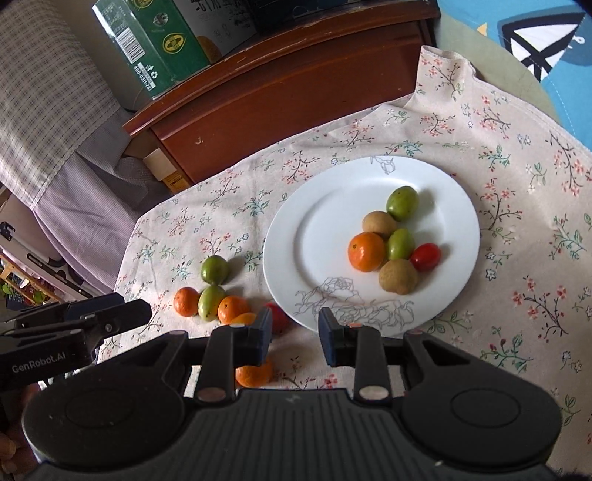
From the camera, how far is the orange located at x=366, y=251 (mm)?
About 209 mm

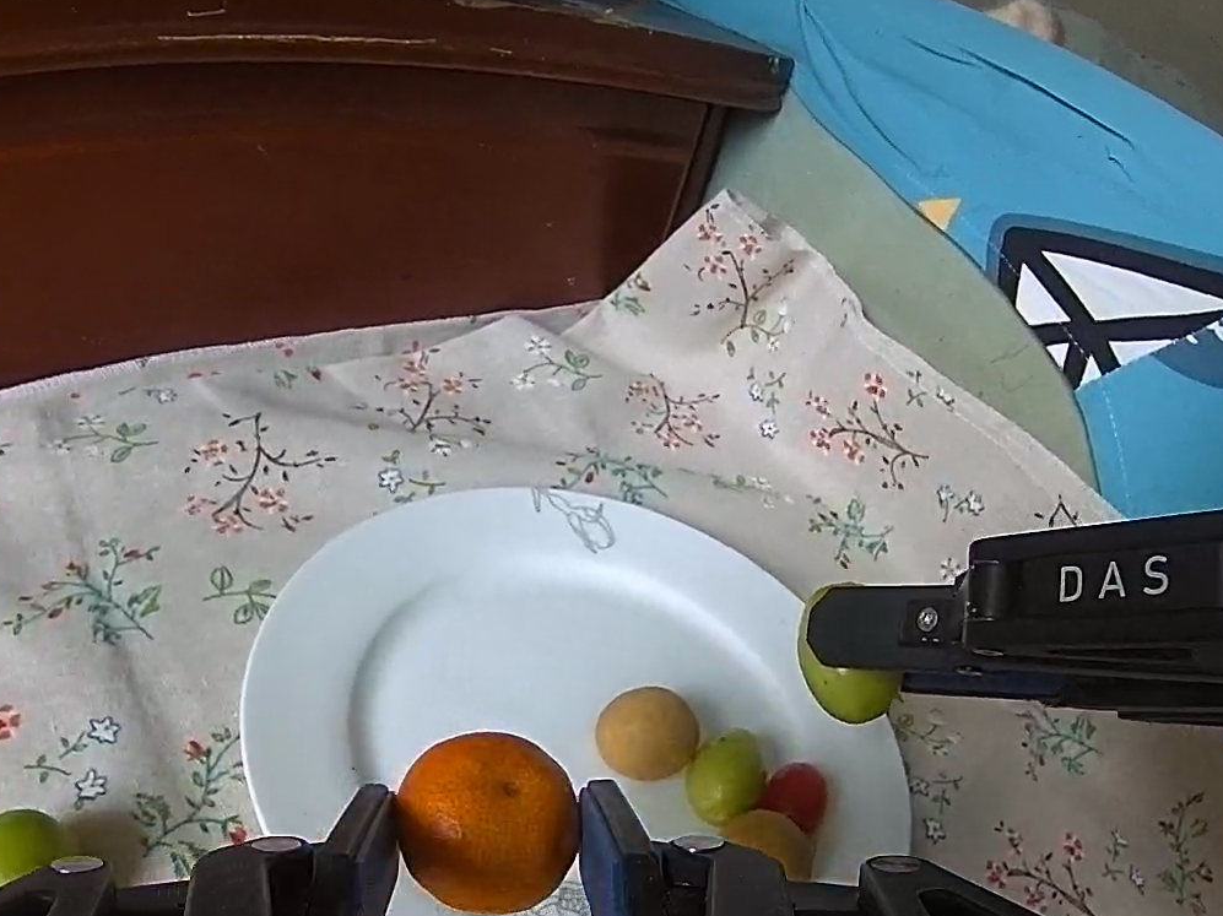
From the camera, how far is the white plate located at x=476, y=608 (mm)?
About 297 mm

